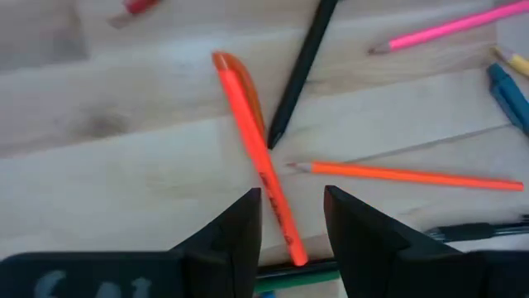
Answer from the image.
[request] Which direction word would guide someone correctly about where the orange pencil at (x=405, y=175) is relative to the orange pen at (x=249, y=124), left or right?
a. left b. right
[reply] b. right
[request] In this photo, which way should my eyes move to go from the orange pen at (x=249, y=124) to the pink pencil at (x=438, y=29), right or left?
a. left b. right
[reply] b. right
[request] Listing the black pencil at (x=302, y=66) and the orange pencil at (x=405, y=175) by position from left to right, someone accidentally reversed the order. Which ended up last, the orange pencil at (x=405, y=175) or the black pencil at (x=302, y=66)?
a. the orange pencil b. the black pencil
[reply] b. the black pencil
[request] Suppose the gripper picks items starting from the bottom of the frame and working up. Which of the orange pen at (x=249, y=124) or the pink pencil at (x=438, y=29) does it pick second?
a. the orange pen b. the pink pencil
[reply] b. the pink pencil
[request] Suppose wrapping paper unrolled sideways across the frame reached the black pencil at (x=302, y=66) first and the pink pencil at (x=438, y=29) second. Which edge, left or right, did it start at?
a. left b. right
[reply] a. left
